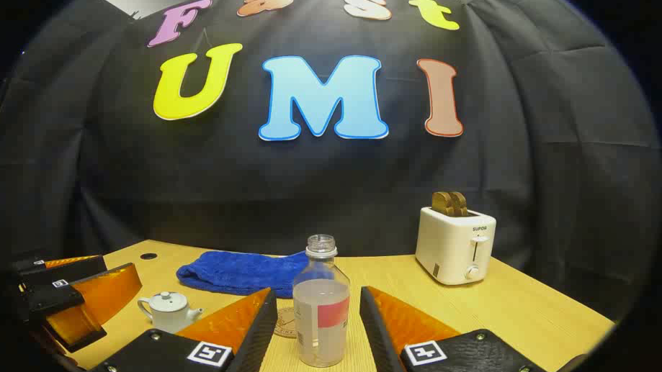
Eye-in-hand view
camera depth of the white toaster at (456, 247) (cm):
37.9
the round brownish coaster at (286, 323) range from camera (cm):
29.2
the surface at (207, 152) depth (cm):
61.9
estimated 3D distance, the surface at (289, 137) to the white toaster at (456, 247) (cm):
51.0
